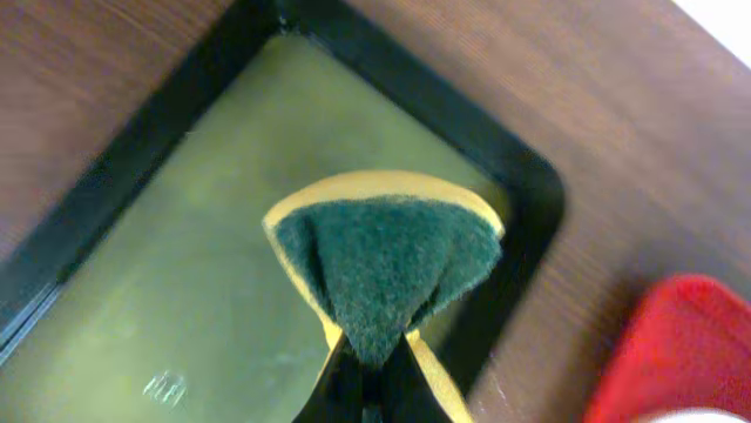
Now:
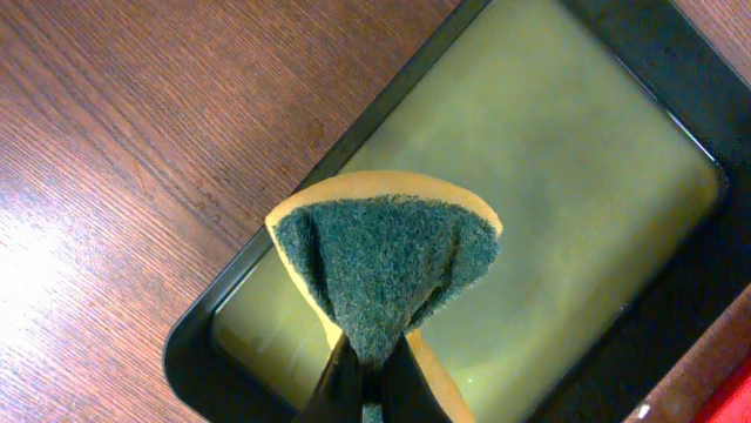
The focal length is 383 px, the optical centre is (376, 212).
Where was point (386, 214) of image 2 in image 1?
moved
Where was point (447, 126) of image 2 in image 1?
[225, 176]
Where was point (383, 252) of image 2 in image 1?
moved
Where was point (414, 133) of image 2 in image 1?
[190, 187]
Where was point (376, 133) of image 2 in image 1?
[145, 192]
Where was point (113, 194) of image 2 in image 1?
out of view
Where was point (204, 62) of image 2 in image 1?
out of view
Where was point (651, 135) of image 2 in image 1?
[436, 162]
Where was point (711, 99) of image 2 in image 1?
[465, 123]
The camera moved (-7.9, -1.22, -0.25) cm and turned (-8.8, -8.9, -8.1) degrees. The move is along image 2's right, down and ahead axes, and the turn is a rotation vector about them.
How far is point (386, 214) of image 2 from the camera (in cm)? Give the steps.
Same point in image 1: it moved, so can't triangulate
Depth by eye ≈ 8.1 cm
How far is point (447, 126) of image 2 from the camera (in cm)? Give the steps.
Same point in image 1: (225, 176)
Lens distortion: small
Corrected for the turn = (225, 176) rotated by (8.8, 8.9, 8.1) degrees = (297, 102)
Shift in x = 297 - 447 = -150 px
Pixels from centre = 297 - 376 = -79 px
Depth = (focal length · move right - pixels from centre · move ahead) / shift = (383 · (-7.9) - (-79) · (-0.25)) / (-150) = (-3025.7 - 19.75) / (-150) = -3045.45 / (-150) = 20.3 cm
